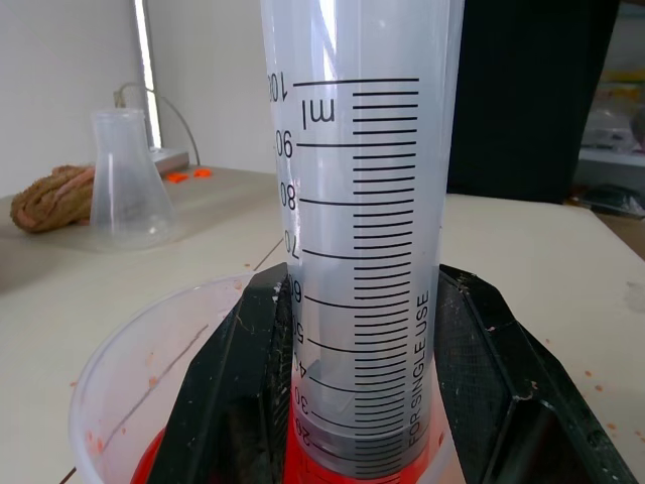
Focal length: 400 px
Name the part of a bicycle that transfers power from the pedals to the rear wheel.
the chain
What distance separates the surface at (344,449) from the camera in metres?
0.09 m
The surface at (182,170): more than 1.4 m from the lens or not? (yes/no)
no
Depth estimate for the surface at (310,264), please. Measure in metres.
0.08 m
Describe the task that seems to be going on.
A gripper is holding a large syringe over a container, apparently to draw up or dispense red liquid.
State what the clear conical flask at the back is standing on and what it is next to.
The flask is on the table, next to a brown coiled bundle.
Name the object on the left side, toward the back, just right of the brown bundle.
a clear conical flask
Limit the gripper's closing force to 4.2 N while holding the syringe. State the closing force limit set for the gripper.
The gripper's closing force limit is 4.2 N.
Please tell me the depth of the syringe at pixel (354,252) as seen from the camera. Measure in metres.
0.08 m
